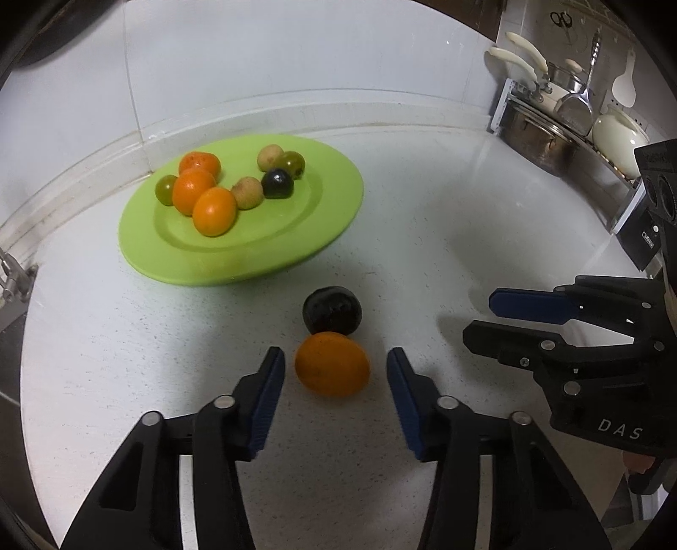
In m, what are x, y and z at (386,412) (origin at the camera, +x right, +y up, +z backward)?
(0.026, -0.065, -0.121)

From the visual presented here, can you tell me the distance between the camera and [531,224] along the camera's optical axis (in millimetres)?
249

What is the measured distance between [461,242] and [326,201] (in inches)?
4.77

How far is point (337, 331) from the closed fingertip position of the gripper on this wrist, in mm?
12

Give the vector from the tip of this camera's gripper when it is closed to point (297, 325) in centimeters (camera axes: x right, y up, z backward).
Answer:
(-2.1, 1.2, -1.7)

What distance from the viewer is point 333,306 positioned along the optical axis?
0.424 feet

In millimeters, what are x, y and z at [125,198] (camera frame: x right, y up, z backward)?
(-244, 103, -217)

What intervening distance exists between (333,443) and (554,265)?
27.8 centimetres

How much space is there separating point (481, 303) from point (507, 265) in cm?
6.4

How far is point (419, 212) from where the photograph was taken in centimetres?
22.4

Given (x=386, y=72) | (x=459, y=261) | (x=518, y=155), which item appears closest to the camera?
(x=459, y=261)

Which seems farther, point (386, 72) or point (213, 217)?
point (386, 72)

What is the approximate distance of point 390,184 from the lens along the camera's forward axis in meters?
0.249

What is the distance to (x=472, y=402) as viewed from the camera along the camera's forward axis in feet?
0.411

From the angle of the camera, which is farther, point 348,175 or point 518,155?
point 518,155

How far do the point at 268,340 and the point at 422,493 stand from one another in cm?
11.8

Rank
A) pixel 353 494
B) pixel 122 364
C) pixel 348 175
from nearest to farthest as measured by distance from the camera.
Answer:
pixel 353 494 < pixel 122 364 < pixel 348 175

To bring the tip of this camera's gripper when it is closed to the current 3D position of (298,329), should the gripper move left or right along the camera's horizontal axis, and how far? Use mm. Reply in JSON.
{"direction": "left", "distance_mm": 21}

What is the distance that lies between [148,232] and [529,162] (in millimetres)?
696

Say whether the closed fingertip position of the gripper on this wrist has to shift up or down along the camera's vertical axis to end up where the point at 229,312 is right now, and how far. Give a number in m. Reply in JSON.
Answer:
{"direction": "up", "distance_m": 0.019}

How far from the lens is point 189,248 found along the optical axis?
0.167m

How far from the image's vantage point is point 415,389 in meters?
0.081

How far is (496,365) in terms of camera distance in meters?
0.140

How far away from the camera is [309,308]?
13.0 cm

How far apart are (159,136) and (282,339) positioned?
0.964 feet

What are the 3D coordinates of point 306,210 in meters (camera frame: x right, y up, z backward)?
(-0.023, 0.060, -0.198)
